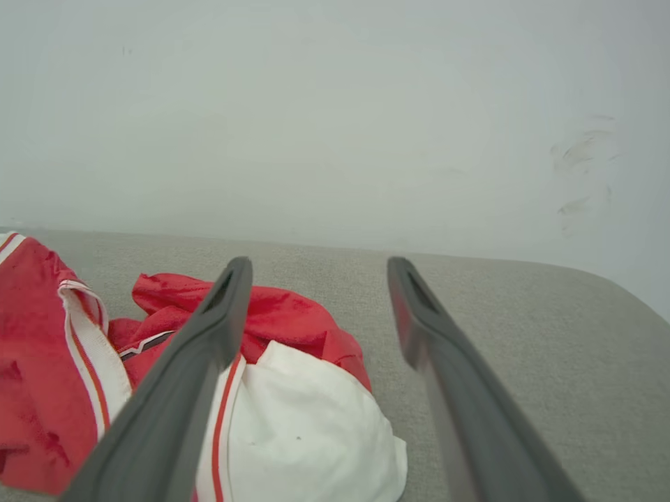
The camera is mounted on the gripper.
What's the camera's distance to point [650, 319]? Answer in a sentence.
Point [650, 319] lies at roughly 0.364 m from the camera.
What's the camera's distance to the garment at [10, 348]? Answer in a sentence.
The garment at [10, 348] lies at roughly 0.209 m from the camera.
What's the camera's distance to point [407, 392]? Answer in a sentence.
Point [407, 392] lies at roughly 0.247 m from the camera.
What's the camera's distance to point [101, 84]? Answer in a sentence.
Point [101, 84] lies at roughly 0.554 m from the camera.
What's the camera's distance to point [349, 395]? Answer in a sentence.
Point [349, 395] lies at roughly 0.196 m from the camera.
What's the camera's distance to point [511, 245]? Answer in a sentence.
Point [511, 245] lies at roughly 0.630 m from the camera.
